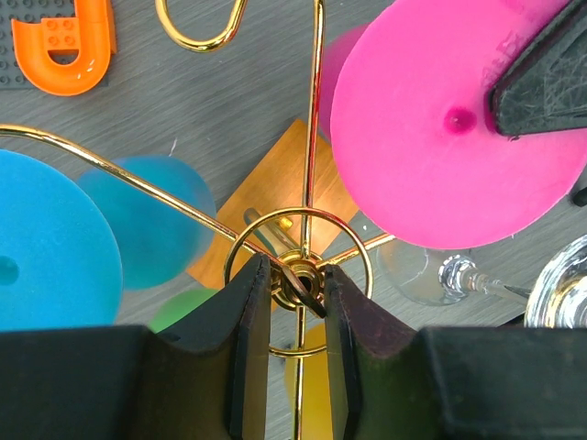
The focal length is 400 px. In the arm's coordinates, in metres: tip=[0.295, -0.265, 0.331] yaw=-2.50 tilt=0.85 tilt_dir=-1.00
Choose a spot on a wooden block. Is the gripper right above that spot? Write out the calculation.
Wooden block: pixel (269, 192)
Where the gripper would land: (299, 269)
Error right in the image ≈ -0.016 m
Error up in the image ≈ 0.044 m
Image right, in the arm's axes = (cos(yaw), sin(yaw)) = (cos(-2.50), sin(-2.50)) = (-0.801, -0.598)
Image up, in the arm's axes = (-sin(yaw), cos(yaw)) = (0.598, -0.801)
Move = error right · image right + error up · image up = -0.016 · (-0.801, -0.598) + 0.044 · (0.598, -0.801) = (0.039, -0.026) m
Goal = tip + move = (0.295, -0.265) + (0.039, -0.026) = (0.334, -0.291) m
Distance to move = √(0.039² + (-0.026)²) = 0.047 m
Lined up (within 0.02 m)? 0.047 ≥ 0.02, so no
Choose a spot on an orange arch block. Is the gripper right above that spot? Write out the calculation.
Orange arch block: pixel (80, 34)
Where the gripper would land: (299, 269)
Error right in the image ≈ -0.213 m
Error up in the image ≈ 0.208 m
Image right, in the arm's axes = (cos(yaw), sin(yaw)) = (cos(-2.50), sin(-2.50)) = (-0.801, -0.598)
Image up, in the arm's axes = (-sin(yaw), cos(yaw)) = (0.598, -0.801)
Move = error right · image right + error up · image up = -0.213 · (-0.801, -0.598) + 0.208 · (0.598, -0.801) = (0.295, -0.039) m
Goal = tip + move = (0.295, -0.265) + (0.295, -0.039) = (0.590, -0.304) m
Distance to move = √(0.295² + (-0.039)²) = 0.298 m
Lined up (within 0.02 m)? 0.298 ≥ 0.02, so no
